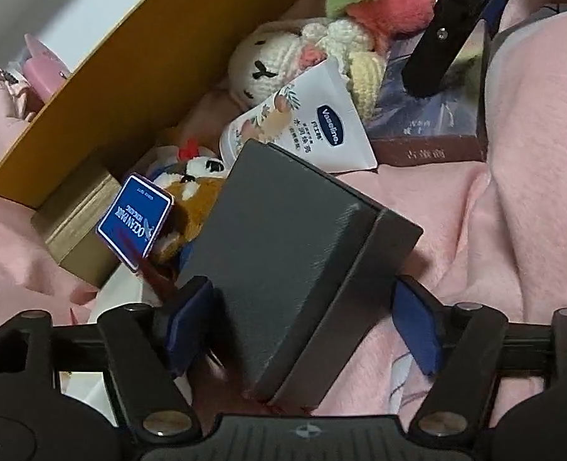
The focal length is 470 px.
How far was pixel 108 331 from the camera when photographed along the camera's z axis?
0.09 meters

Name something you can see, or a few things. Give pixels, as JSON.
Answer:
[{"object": "white squeezable cream tube", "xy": [305, 127]}, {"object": "dark grey rigid lidded box", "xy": [298, 253]}, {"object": "cream crocheted bunny", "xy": [305, 58]}, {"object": "pink pouch", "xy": [44, 68]}]

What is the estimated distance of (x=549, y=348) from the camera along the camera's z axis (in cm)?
8.4

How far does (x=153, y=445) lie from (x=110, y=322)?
4.2cm

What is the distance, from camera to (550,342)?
8.5 cm

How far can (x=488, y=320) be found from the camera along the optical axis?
0.308ft

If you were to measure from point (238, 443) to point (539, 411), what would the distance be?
44 mm

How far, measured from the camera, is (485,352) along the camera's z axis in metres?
0.08

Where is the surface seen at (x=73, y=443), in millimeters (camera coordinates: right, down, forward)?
(-29, 30, 55)

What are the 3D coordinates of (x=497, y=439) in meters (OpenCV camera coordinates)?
(0.029, 0.030, 0.056)

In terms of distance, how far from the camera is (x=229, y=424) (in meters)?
0.07

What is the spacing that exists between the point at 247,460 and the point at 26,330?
5.8 centimetres

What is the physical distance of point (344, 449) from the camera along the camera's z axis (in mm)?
59

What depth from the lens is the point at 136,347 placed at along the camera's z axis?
0.09m
